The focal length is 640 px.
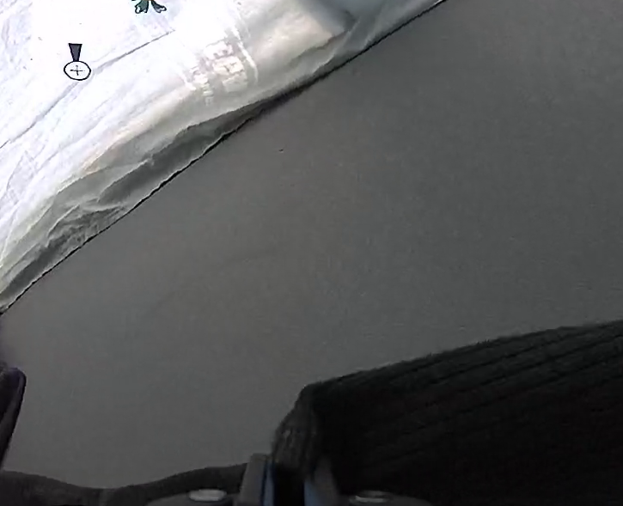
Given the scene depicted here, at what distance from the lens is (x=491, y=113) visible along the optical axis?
1.103ft

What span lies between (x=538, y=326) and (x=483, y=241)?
58 mm

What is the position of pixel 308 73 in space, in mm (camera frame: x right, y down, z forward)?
(-2, -146, 511)

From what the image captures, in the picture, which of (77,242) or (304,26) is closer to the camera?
(304,26)

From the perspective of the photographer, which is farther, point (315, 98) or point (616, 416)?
point (315, 98)

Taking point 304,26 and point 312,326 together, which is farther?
point 304,26

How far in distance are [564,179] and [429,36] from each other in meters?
0.19

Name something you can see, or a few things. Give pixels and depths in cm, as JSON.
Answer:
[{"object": "printed sheet", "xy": [110, 15], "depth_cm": 51.9}]

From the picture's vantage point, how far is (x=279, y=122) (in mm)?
519

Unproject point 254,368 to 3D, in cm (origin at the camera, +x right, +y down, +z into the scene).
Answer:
(-3.2, 6.5, 36.3)

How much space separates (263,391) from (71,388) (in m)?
0.27

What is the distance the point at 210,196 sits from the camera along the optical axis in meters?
0.53

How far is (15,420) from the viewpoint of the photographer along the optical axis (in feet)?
1.96

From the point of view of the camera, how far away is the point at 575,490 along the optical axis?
0.14 metres

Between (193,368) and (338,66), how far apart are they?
0.26 m

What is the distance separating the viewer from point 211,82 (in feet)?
1.87

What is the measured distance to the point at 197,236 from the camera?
510 millimetres

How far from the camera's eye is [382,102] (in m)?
0.42
